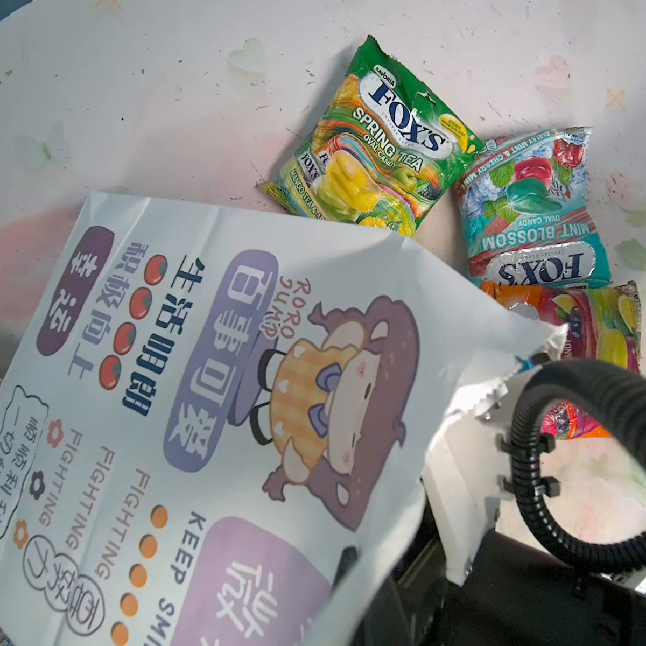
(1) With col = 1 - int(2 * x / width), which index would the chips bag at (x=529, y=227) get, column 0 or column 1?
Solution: column 0
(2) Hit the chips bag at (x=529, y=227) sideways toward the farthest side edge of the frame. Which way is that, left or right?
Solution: left
